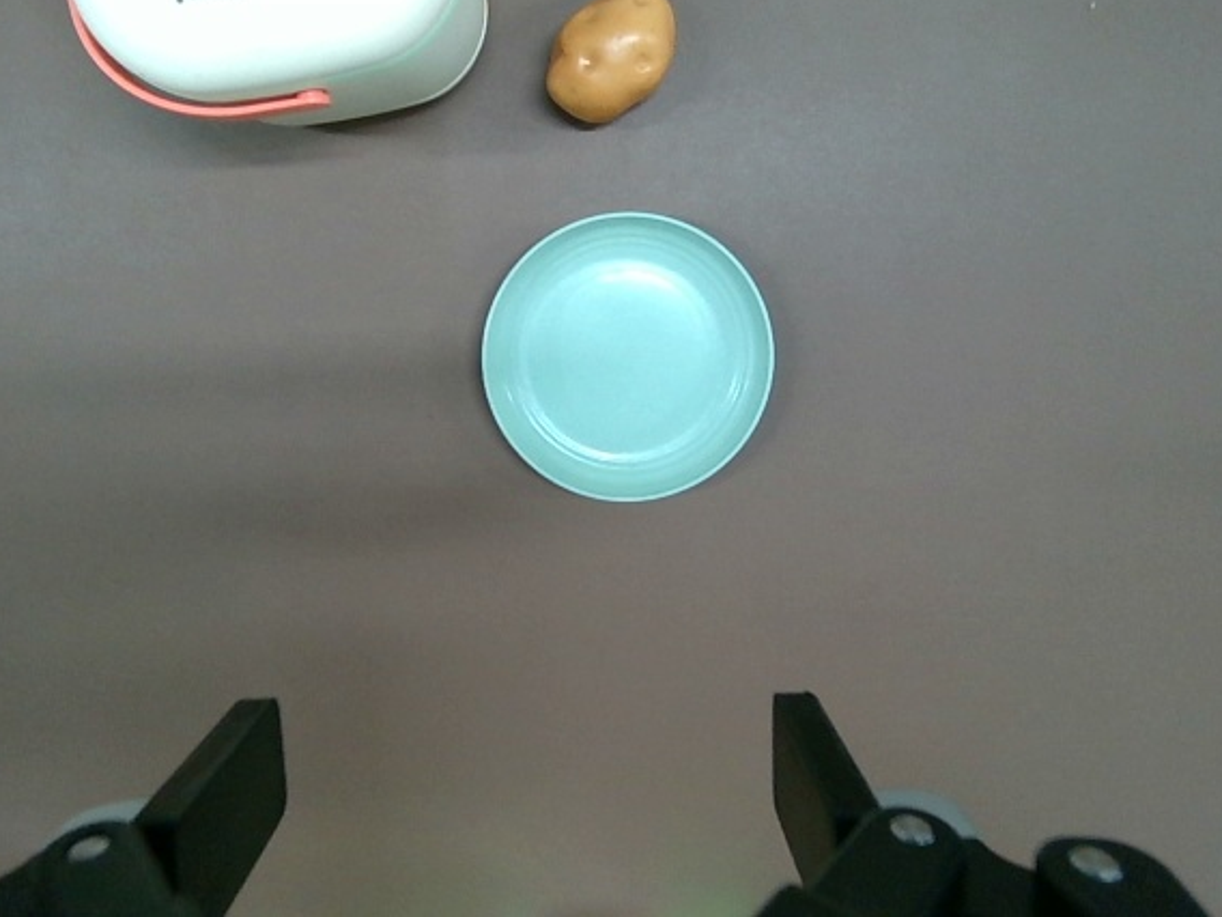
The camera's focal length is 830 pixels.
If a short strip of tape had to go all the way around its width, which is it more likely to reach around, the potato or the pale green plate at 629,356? The potato
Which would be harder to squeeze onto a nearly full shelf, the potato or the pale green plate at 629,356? The pale green plate
